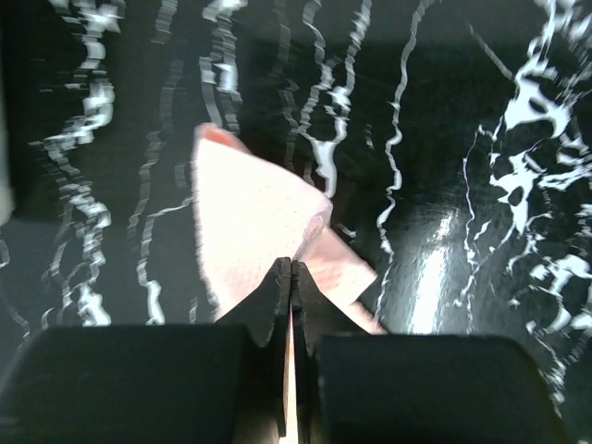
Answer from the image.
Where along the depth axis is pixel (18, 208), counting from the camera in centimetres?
Roughly 26.5 cm
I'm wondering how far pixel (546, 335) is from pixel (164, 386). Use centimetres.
Roughly 21.8 cm
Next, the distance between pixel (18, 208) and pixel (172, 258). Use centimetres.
Roughly 13.1 cm
